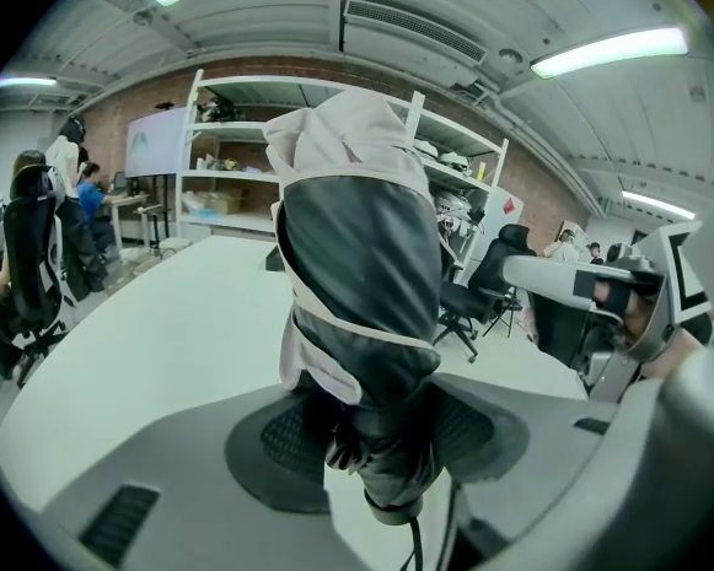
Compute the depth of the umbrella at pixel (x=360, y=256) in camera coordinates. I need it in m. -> 0.059 m from the camera.
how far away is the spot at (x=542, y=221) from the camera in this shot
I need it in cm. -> The spot at (x=542, y=221) sits about 223.4 cm away.
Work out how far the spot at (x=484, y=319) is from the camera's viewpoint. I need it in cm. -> It's 116.7 cm away.
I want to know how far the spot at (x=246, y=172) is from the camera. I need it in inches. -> The spot at (x=246, y=172) sits about 51.0 in away.
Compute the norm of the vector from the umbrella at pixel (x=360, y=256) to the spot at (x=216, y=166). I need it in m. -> About 1.959 m.
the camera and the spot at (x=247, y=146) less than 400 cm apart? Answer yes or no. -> yes
